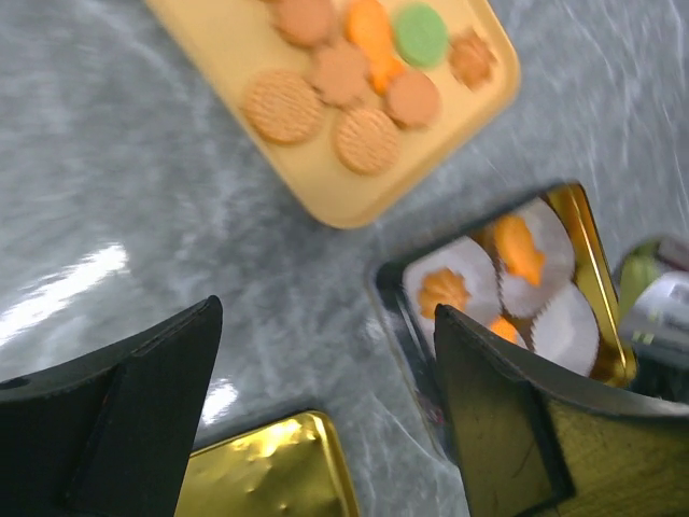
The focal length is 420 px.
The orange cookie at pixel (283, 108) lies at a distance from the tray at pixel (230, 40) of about 55 mm.
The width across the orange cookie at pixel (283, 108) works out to 49 mm.
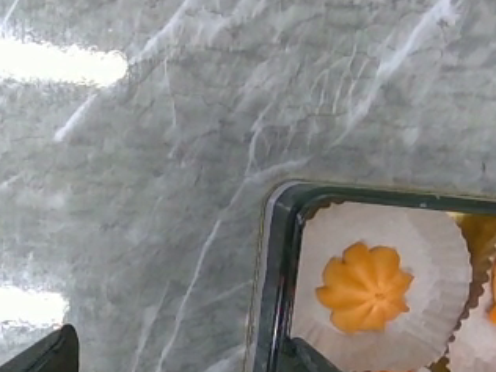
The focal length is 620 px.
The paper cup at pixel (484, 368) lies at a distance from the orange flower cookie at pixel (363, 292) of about 72 mm.
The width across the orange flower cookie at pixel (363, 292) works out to 38 mm.
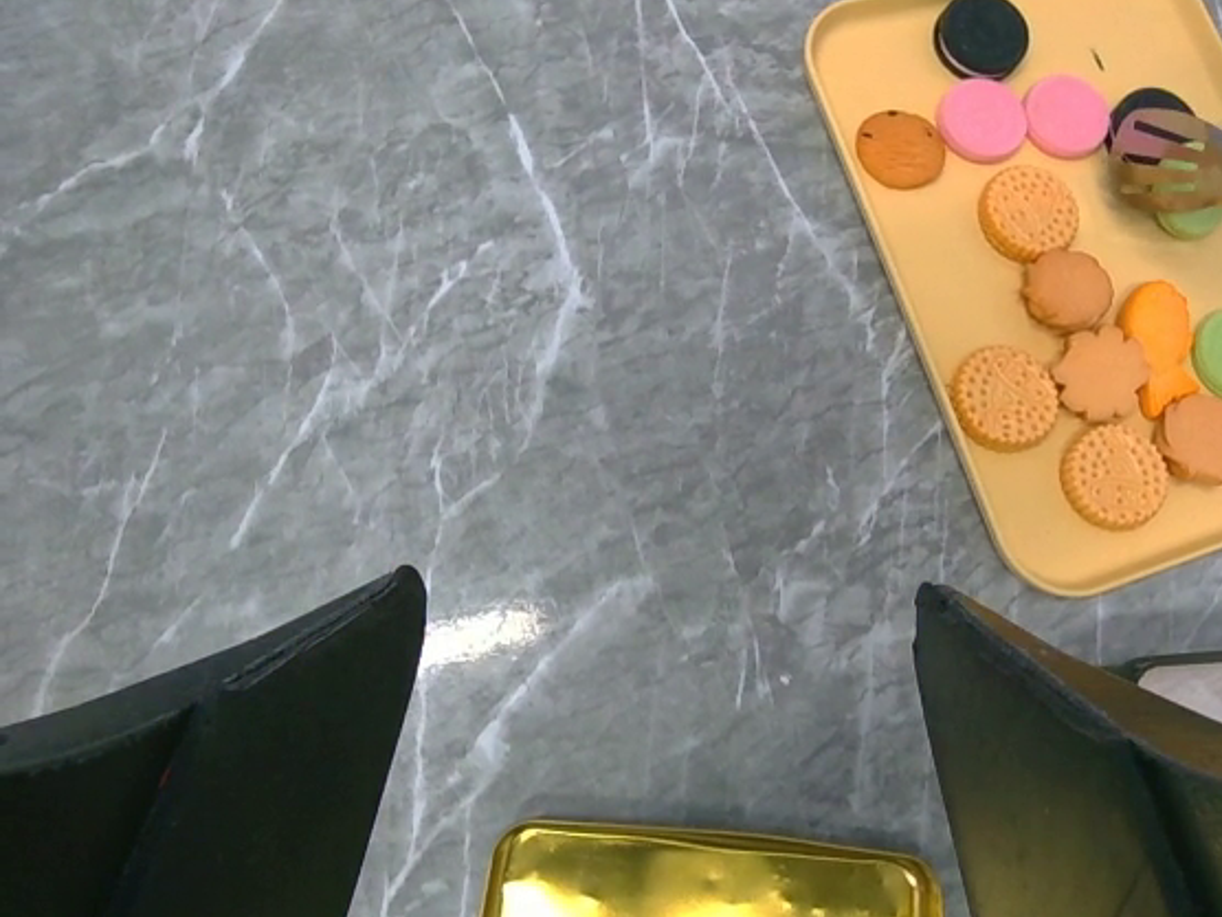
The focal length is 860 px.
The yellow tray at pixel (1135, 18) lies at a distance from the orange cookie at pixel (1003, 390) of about 237 mm.
